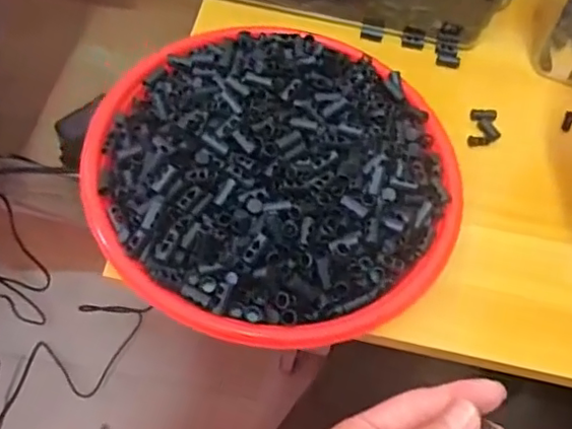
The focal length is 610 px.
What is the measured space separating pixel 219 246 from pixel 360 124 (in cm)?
12.5

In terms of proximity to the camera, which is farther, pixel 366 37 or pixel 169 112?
pixel 366 37

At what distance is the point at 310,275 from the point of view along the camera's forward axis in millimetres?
354

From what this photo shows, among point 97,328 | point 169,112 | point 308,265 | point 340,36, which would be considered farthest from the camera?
point 97,328

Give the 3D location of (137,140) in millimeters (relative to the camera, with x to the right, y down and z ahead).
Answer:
(-95, -48, 383)

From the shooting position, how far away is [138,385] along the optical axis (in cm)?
84.0

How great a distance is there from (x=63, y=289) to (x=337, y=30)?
56.6cm

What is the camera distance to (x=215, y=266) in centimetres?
34.7

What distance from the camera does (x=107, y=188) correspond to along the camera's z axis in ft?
1.19

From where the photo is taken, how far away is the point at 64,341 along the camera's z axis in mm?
834

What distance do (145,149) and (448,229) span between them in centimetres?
19.7

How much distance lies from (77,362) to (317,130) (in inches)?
23.11

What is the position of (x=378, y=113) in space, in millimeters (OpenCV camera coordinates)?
(62, -69, 406)

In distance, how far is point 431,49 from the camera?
496 mm

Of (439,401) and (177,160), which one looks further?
(177,160)

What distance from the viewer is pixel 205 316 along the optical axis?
0.34m

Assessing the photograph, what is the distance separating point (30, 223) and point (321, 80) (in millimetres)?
581

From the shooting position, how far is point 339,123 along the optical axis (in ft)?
1.29

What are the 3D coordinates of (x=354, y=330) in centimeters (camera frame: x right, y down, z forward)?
(3.9, 6.7, 35.8)

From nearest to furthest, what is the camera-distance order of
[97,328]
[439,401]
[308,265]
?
1. [439,401]
2. [308,265]
3. [97,328]

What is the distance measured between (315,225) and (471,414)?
132mm

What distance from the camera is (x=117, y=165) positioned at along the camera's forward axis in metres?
0.38

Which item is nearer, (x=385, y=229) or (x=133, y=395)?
(x=385, y=229)
